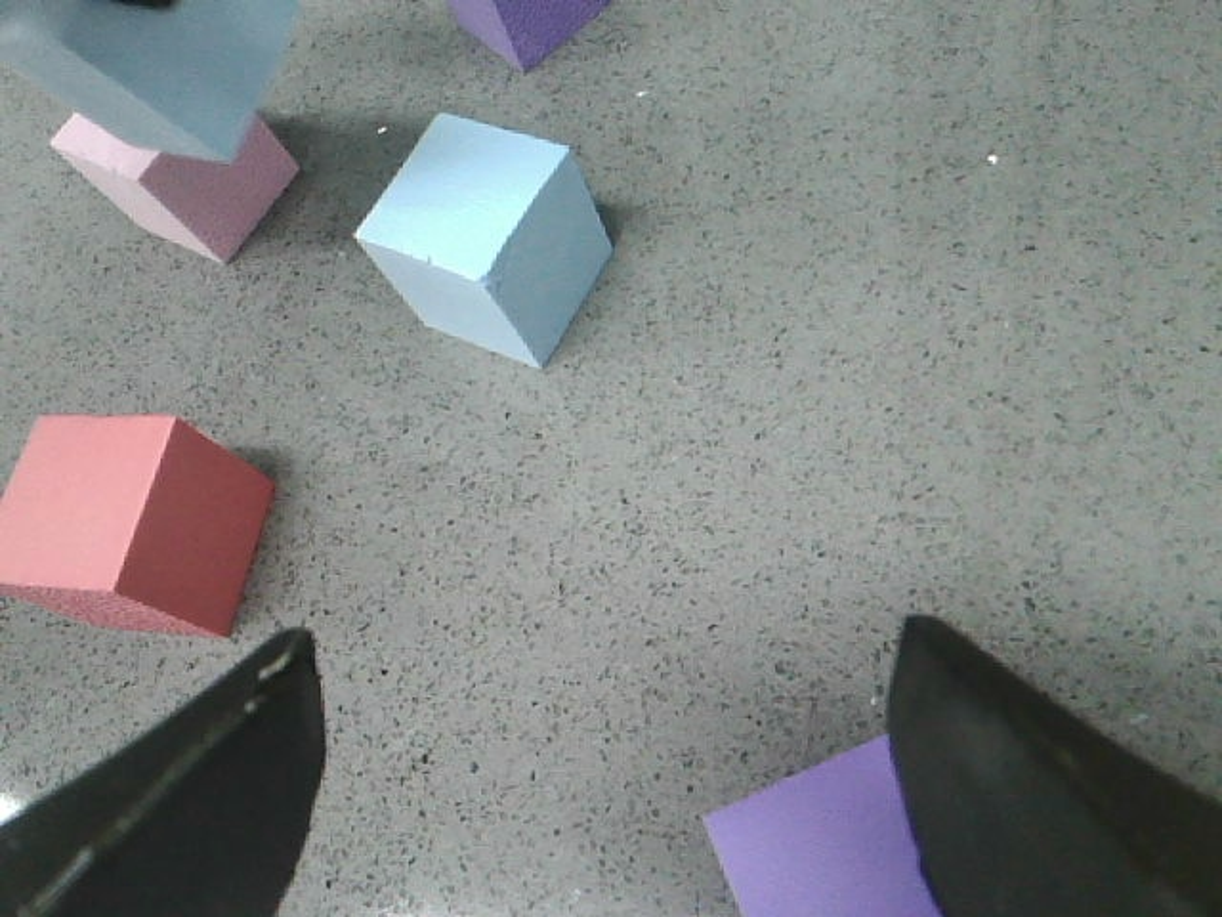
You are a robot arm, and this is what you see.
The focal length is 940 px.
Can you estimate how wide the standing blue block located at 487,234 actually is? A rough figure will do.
Something like 83 mm.
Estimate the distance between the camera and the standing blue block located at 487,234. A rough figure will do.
It's roughly 317 mm from the lens.
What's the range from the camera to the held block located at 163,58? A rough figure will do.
About 294 mm from the camera.
